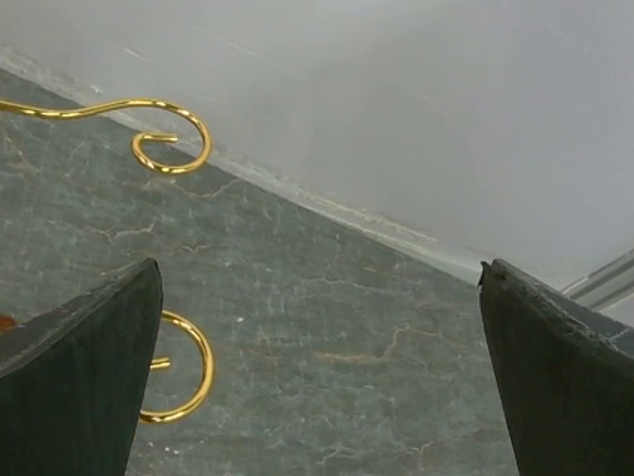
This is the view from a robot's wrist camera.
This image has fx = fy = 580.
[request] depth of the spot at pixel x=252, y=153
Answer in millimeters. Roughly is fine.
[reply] 620 millimetres.
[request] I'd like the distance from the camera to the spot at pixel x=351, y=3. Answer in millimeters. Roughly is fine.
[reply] 463 millimetres.
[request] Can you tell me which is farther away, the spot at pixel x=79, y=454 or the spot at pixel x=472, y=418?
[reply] The spot at pixel x=472, y=418.
